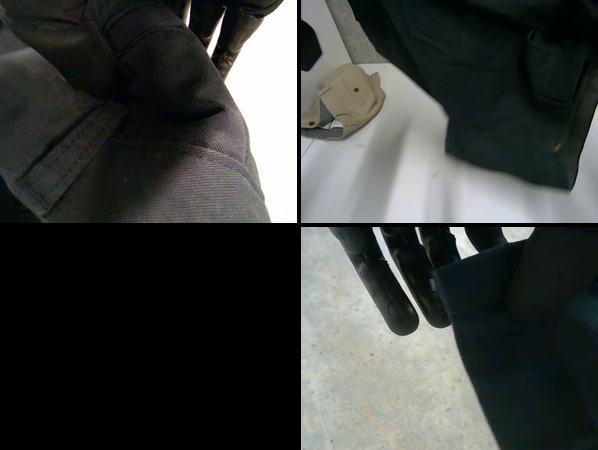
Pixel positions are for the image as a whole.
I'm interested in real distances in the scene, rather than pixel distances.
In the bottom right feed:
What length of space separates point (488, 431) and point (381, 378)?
344 mm

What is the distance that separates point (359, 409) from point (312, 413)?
0.129 metres

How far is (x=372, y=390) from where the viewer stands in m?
0.735

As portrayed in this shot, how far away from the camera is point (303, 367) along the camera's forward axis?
75.3cm

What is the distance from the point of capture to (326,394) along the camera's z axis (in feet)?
2.389

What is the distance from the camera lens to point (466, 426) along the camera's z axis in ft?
2.351

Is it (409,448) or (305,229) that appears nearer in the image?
(409,448)

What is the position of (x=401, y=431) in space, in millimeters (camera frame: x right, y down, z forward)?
(-132, 261, 716)

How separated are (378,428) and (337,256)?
0.571 m

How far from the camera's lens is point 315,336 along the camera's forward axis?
76.4 cm

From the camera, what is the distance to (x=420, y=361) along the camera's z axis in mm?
776

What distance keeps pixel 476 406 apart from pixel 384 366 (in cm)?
29.4

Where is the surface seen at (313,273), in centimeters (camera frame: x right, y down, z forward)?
(-43.0, -20.9, 80.8)

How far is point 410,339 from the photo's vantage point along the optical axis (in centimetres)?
78.7

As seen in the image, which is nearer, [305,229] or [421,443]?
[421,443]

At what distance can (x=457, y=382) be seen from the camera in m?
0.756
